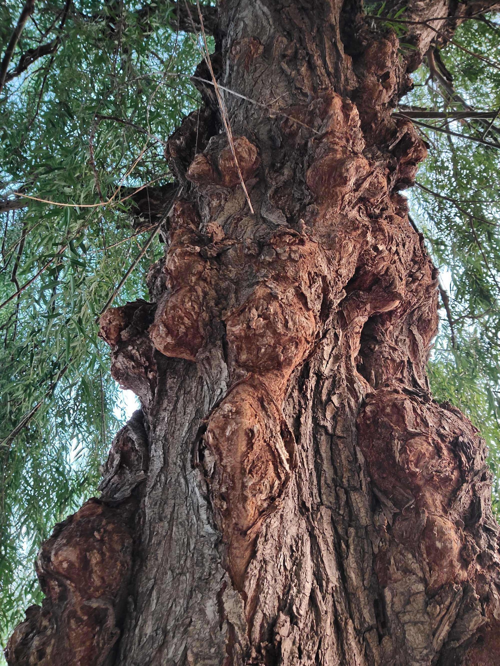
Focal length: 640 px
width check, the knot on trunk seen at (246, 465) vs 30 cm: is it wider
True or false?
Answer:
false
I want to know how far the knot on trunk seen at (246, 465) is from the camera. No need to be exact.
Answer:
The depth is 1.19 m.
